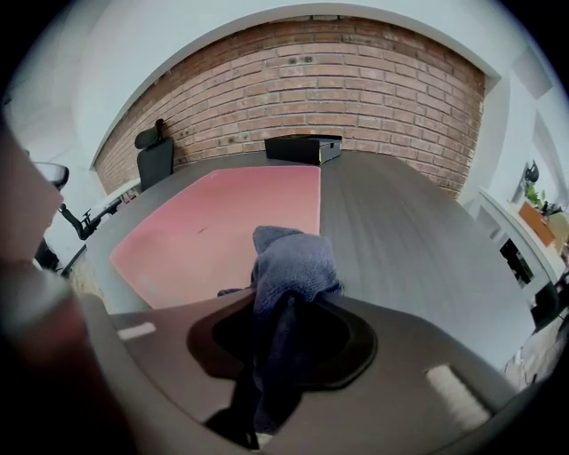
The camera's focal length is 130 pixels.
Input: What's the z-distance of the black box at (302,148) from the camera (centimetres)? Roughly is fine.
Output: 41
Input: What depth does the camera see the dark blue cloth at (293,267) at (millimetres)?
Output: 86
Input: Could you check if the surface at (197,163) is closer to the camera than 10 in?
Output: no
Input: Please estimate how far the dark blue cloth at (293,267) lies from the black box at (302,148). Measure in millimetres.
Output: 422
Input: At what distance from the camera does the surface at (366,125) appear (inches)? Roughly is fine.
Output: 19
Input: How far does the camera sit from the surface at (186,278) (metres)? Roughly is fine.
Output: 0.13
